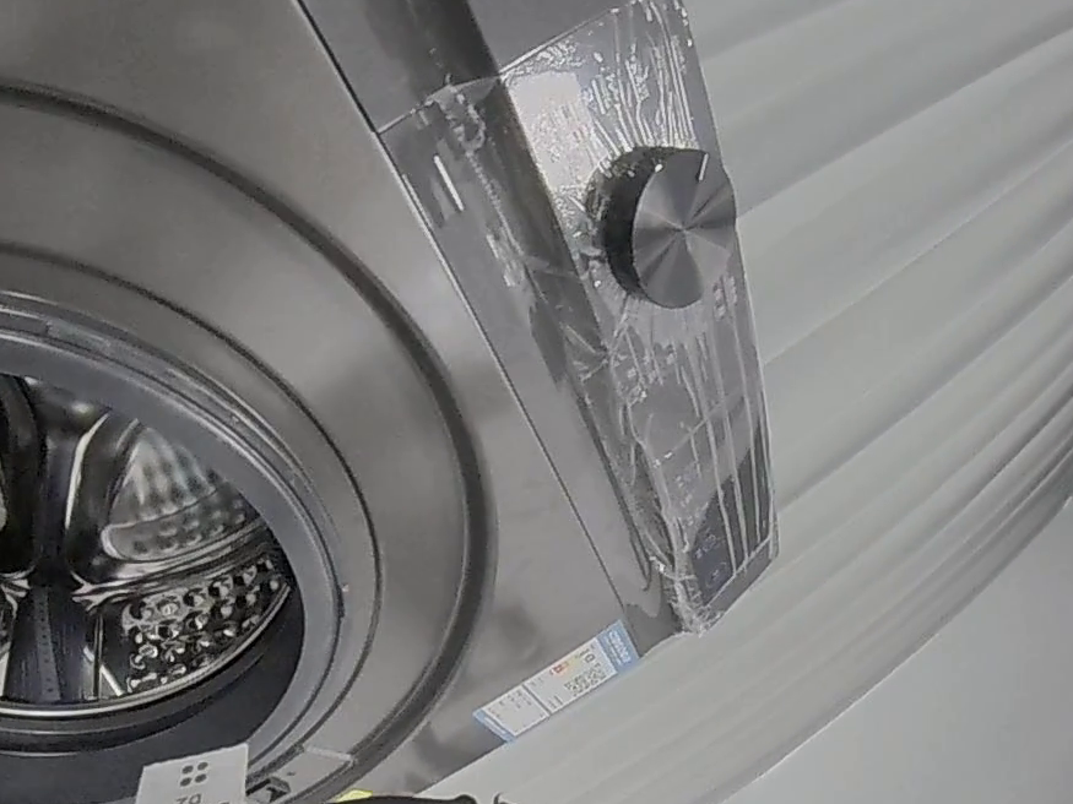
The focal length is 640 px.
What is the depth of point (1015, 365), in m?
1.253
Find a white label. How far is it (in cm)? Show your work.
Position in the image: (606, 656)
Edges: (489, 728), (629, 641)
Span in the image = sqrt((629 - 489)^2 + (728 - 641)^2) = 165 px
True span: about 11.0 cm
Distance = focal length * true span / span in the image = 640 * 11.0 / 165 = 42.7 cm
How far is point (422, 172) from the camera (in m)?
0.188
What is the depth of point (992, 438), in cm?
140.3
